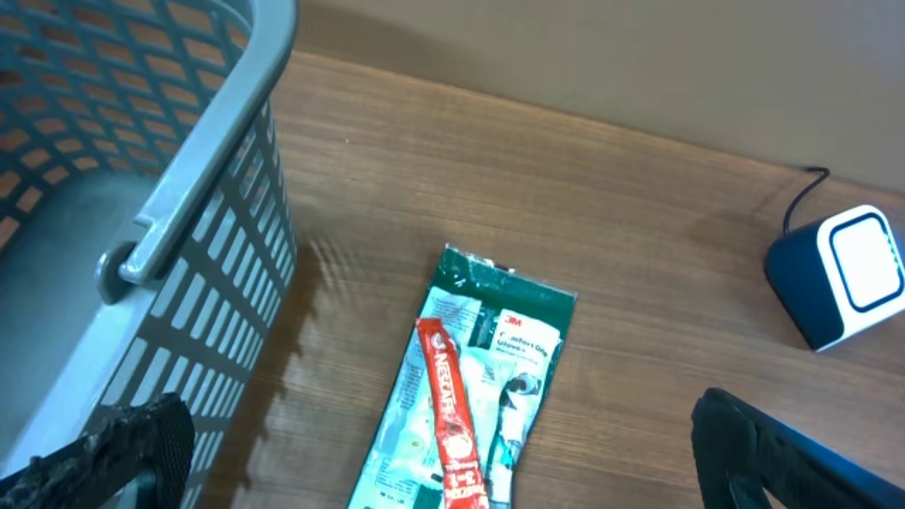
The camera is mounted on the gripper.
Q: Counting pixel columns from the left edge, does the basket seen at (149, 249) come before the middle column?
A: Yes.
Q: If someone looks at this photo as it is, which side, right or left, should they search for the basket seen at (149, 249)?
A: Left.
